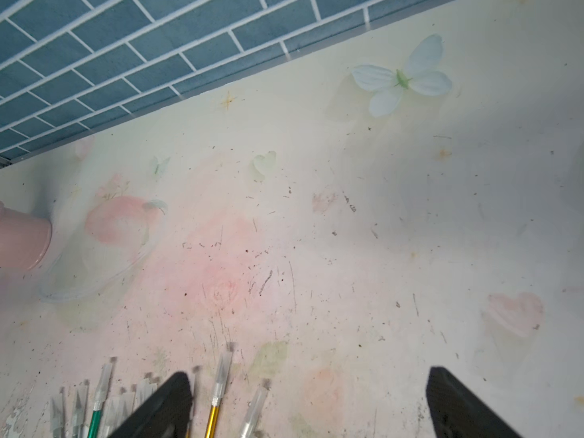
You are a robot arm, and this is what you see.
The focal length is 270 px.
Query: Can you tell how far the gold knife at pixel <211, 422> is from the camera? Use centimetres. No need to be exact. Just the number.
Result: 27
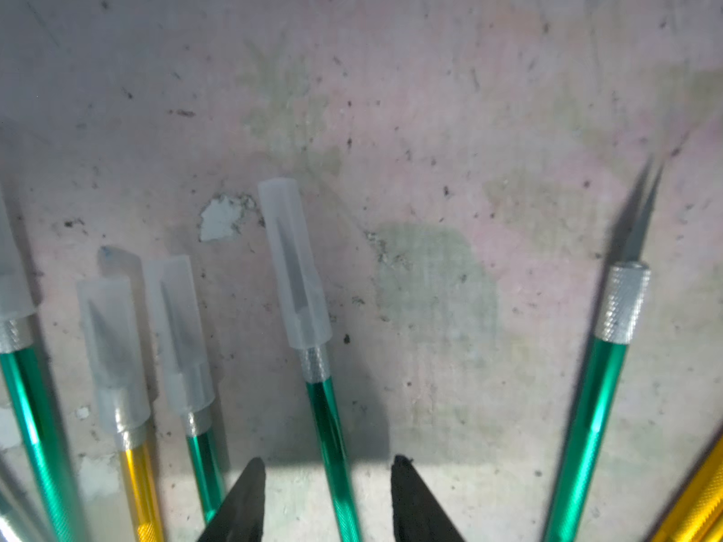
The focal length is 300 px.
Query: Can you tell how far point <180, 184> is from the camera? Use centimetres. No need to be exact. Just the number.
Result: 8
